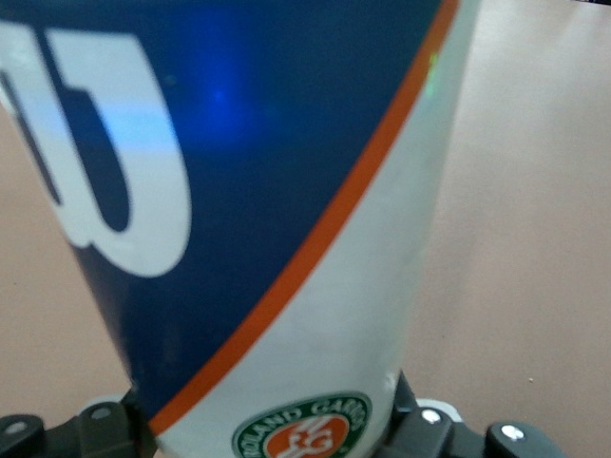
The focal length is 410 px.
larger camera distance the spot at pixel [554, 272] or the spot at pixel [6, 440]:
the spot at pixel [554, 272]
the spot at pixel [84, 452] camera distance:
90mm
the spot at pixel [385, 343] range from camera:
88mm
